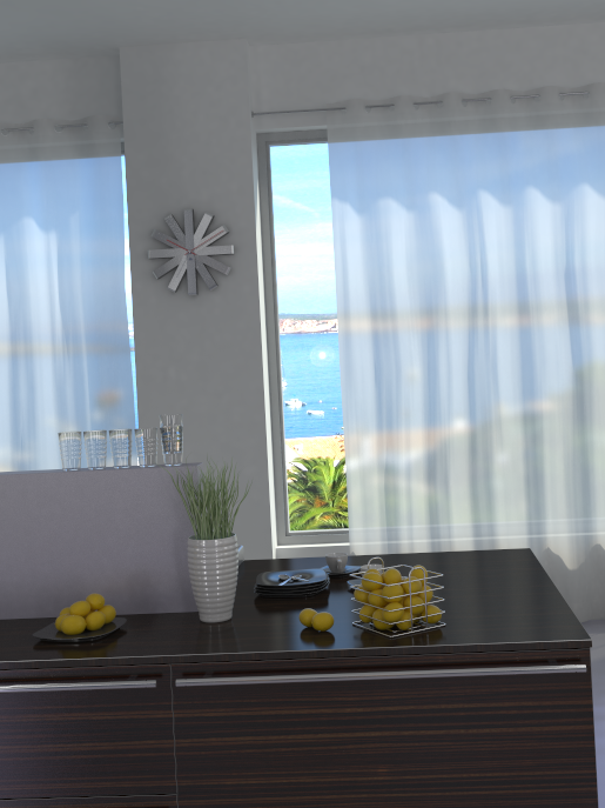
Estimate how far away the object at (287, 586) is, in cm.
341.4
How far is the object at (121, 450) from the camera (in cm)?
325.9
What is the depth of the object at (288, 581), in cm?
341.4
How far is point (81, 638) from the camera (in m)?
2.989
